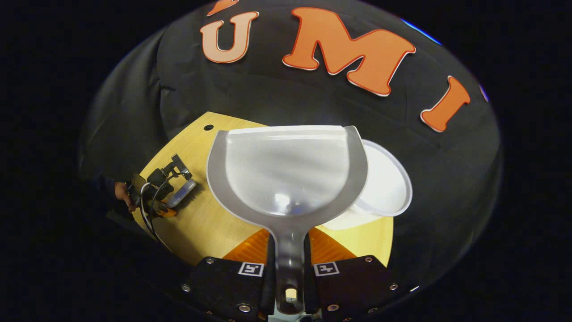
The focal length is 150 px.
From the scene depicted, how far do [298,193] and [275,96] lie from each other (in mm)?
470

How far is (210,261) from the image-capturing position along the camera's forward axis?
6.2cm

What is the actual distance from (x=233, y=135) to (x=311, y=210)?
0.153m

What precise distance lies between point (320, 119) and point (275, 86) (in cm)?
22.0

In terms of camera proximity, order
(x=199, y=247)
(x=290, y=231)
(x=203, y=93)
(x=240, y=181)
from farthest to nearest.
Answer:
(x=203, y=93) > (x=199, y=247) > (x=240, y=181) > (x=290, y=231)

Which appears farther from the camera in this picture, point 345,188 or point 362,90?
point 362,90

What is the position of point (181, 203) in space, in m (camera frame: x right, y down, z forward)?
(-0.323, 0.134, 0.332)

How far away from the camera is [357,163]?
15.7 centimetres

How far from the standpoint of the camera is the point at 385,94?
12.01 inches

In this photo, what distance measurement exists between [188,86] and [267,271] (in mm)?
726

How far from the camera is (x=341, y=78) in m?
0.334

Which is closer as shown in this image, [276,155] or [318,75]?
[276,155]

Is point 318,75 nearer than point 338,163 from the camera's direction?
No

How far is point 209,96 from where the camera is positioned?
57.5 centimetres

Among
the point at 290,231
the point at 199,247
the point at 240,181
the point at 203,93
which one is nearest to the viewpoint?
the point at 290,231

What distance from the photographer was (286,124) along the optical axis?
1.973ft

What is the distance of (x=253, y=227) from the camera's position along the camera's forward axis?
0.338m

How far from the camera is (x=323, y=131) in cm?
17.9

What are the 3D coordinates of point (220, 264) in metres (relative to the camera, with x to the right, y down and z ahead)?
(-0.042, 0.072, 0.061)

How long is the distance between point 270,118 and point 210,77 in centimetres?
37.3

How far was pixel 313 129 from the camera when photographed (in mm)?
178

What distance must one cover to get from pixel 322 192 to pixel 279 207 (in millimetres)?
54

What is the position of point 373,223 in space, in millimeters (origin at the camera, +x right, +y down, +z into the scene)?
(309, 237, 399)
